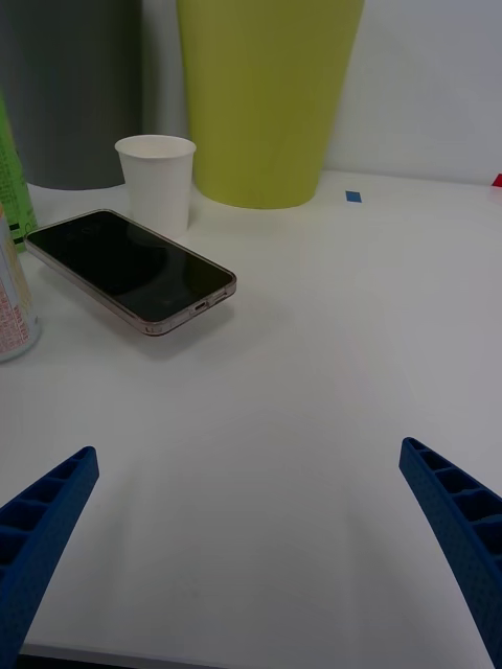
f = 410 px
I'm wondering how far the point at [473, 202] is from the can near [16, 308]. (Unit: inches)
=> about 22.3 inches
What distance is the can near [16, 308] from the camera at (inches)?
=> about 9.6 inches
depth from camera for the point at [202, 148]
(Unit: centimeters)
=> about 46.3 centimeters
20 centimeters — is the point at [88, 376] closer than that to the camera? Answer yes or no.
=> no
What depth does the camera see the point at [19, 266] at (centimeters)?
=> about 24.8 centimeters
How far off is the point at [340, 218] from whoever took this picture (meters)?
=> about 0.476 meters
